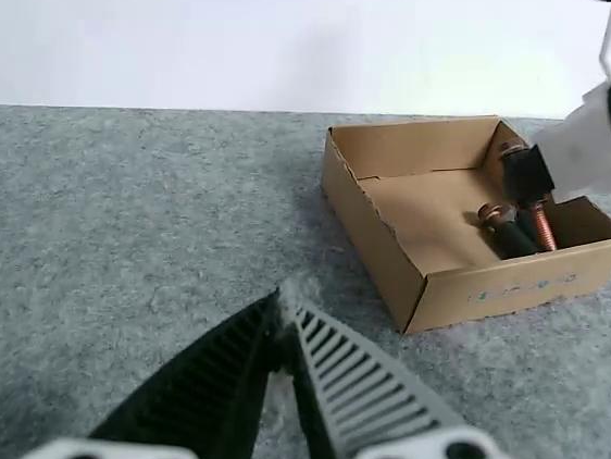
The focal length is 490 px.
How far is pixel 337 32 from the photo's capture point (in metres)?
0.427

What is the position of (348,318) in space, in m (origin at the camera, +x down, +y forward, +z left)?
(0.052, 0.285, -0.025)

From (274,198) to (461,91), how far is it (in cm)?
25.2

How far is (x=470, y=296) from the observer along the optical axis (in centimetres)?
27.2

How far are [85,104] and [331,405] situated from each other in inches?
16.15

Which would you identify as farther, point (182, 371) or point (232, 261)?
point (232, 261)

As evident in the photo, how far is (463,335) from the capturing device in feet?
0.937

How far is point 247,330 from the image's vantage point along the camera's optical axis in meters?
0.118

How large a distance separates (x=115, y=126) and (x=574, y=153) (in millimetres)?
332

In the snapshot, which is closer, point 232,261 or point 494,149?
point 232,261

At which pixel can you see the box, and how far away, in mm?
(485, 288), 272 mm

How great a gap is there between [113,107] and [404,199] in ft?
0.841

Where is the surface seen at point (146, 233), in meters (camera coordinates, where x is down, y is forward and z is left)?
(0.002, 0.316, 0.102)

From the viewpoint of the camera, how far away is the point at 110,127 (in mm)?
398

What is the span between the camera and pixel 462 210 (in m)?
0.372

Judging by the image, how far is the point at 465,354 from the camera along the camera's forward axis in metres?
0.276

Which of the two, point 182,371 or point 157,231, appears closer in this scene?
point 182,371

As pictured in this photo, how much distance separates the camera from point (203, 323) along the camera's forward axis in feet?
0.888
